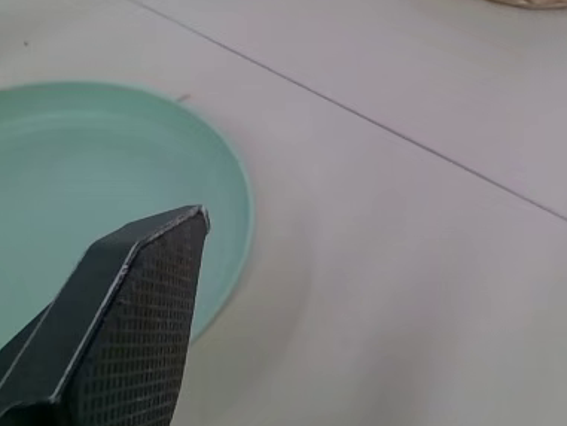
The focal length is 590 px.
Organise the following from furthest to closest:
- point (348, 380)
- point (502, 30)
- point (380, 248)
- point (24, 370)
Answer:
point (502, 30), point (380, 248), point (348, 380), point (24, 370)

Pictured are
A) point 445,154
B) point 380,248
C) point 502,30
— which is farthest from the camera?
point 502,30

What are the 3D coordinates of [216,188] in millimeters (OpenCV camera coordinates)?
(-34, -13, 312)

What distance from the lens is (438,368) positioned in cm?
26.2

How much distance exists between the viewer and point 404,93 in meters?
0.40

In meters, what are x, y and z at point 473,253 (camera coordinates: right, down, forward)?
(0.102, 0.022, 0.310)

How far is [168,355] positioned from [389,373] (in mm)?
193

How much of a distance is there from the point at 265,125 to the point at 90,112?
0.10 meters

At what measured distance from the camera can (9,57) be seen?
39.6 cm

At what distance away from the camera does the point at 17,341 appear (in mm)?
67

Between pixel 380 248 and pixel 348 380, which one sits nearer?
pixel 348 380

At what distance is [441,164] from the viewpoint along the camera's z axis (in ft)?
1.17

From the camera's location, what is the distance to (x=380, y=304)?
0.28 m

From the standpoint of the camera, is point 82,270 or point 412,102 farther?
point 412,102

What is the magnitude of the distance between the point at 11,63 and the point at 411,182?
27.1 centimetres

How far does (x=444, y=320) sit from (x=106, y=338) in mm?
236

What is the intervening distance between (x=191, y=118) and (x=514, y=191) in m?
0.19

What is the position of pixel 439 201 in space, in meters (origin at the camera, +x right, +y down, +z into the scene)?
(0.090, -0.007, 0.334)

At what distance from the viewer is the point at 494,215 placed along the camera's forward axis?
1.084ft

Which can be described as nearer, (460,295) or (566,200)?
(460,295)

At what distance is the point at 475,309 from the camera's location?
0.28m

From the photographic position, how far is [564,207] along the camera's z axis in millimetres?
339

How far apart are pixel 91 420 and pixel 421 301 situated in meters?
0.24
